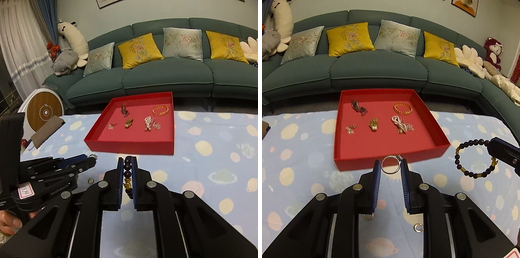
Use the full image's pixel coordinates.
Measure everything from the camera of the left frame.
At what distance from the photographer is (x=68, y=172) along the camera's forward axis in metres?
0.124

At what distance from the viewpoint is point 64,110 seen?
4.147ft

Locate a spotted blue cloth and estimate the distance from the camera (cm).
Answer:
[226, 139], 24.8 cm

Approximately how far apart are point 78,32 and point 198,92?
1.851m

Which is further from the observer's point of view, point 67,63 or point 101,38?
point 101,38

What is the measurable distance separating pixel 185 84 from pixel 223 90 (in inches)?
11.88

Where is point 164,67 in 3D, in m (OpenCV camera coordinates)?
(0.280, -0.480, 0.836)

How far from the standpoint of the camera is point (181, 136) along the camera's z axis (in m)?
0.305

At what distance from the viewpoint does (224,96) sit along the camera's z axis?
2.367 feet

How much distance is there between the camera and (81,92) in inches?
43.16

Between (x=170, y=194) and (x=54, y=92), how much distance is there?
1392mm

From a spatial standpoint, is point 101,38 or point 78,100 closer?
point 78,100

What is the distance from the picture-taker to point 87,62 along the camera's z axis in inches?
52.18

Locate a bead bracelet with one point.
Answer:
(128, 174)

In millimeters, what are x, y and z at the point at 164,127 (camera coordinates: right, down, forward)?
(105, -6, 350)

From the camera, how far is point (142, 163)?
27.8 cm

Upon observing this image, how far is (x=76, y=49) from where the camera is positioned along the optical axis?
141.7cm

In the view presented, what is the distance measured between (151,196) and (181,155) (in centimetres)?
22.6

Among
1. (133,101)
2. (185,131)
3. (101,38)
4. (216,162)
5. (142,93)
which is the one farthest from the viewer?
(101,38)
